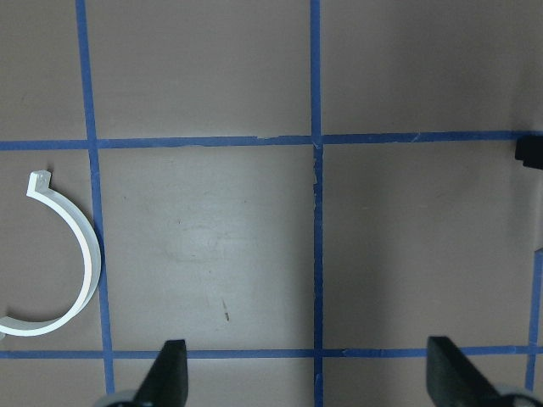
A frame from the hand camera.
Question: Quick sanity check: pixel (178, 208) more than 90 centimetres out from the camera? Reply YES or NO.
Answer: NO

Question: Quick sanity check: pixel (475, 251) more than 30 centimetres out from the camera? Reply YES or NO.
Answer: YES

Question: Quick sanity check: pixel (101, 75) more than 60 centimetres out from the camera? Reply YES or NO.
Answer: NO

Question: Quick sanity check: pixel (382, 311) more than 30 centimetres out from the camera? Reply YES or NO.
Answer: YES

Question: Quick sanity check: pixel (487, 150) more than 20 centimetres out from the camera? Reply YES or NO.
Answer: YES

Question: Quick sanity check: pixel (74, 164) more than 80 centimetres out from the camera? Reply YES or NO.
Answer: NO

